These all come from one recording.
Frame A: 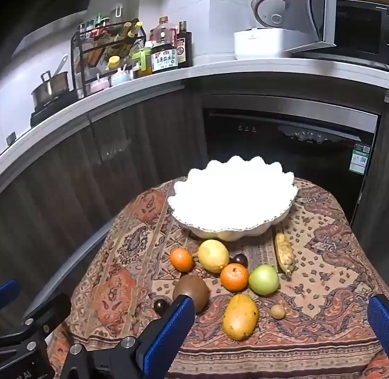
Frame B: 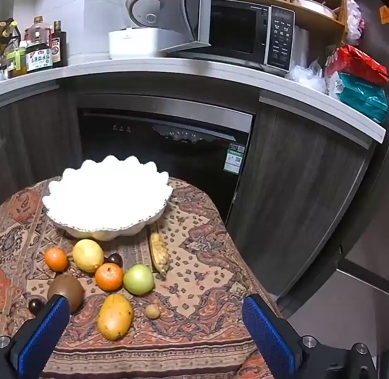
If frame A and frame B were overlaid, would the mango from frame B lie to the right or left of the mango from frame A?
left
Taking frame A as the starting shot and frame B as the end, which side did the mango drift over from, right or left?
right
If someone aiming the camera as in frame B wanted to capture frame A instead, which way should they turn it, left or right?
left
